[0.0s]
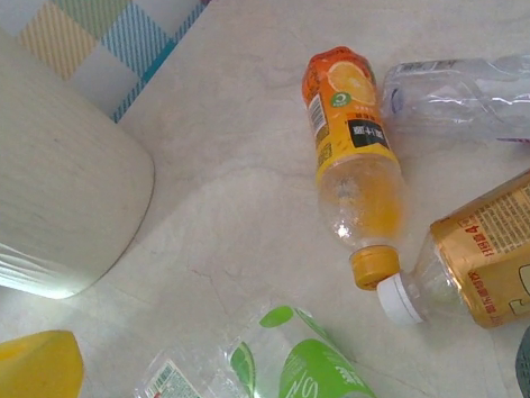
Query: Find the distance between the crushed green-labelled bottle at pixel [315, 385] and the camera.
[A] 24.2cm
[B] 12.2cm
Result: [A]
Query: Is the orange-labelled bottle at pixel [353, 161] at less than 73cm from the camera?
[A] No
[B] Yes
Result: [B]
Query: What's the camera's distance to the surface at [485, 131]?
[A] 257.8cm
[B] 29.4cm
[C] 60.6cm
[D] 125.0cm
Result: [B]
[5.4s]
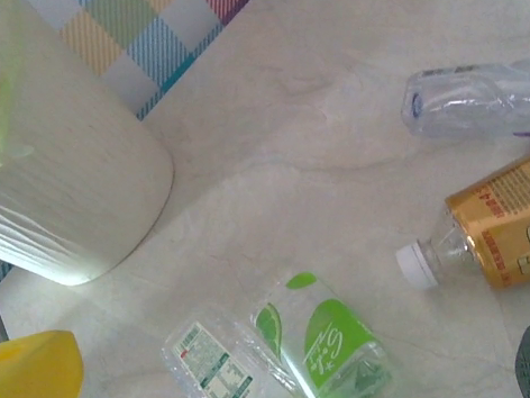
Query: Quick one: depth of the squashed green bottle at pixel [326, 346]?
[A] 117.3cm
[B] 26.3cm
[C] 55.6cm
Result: [B]
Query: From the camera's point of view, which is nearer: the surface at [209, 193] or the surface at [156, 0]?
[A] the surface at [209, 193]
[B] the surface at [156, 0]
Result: [A]
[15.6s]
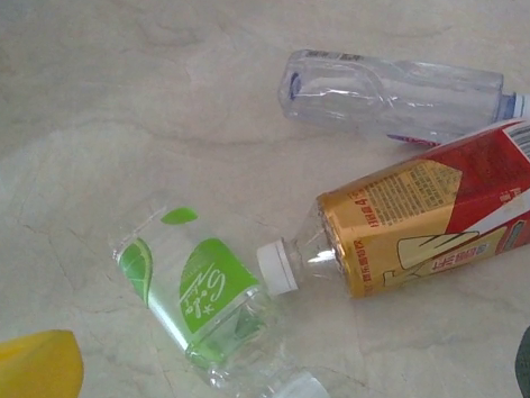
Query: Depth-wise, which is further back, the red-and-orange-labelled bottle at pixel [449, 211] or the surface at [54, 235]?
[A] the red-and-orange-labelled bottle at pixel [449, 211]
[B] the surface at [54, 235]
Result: [B]
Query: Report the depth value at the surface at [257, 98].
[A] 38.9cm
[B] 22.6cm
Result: [A]
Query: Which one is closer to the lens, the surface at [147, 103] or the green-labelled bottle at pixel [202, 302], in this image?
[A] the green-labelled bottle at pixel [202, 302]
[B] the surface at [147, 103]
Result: [A]
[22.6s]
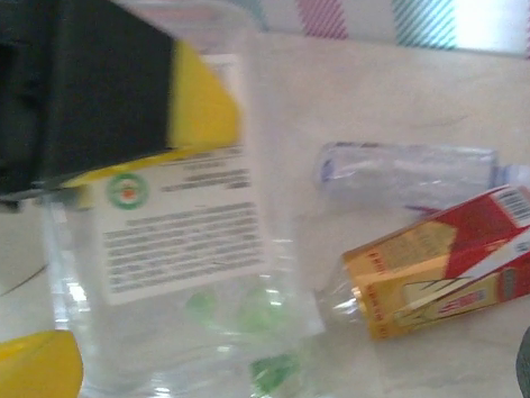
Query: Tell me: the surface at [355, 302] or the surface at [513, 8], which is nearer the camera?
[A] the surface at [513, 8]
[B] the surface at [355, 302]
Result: [B]
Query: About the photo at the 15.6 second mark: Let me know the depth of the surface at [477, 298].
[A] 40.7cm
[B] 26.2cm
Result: [B]
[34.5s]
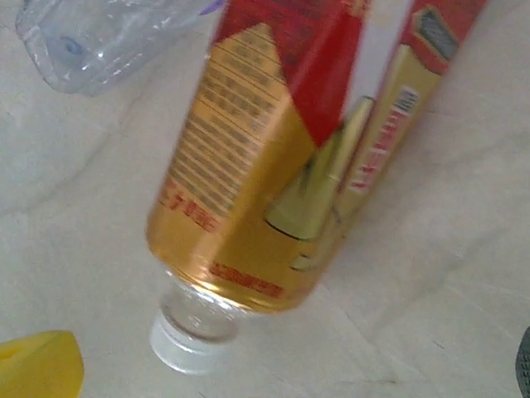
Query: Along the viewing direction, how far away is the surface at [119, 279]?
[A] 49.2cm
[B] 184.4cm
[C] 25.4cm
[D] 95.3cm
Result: [C]
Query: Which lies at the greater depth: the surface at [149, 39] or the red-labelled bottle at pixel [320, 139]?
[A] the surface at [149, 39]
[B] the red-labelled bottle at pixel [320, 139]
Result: [A]
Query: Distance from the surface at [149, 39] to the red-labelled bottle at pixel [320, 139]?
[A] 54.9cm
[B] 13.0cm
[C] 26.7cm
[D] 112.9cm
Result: [B]
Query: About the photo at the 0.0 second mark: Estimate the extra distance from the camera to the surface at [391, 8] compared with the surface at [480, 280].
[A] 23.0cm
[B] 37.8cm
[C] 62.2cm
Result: [A]
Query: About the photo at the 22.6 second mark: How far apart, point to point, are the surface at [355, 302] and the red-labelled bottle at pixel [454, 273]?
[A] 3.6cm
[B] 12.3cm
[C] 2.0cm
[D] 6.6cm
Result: [D]
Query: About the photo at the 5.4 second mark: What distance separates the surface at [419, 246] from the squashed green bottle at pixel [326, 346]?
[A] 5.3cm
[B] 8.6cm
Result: [B]
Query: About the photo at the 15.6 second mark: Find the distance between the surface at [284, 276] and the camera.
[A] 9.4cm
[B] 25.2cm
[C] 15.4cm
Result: [B]
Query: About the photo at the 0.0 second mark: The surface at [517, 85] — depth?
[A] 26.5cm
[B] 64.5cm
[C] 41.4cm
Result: [A]
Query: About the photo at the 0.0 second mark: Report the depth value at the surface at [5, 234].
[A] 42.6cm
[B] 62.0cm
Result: [A]
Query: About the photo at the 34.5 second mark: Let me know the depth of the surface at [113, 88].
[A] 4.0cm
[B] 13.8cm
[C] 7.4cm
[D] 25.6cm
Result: [D]
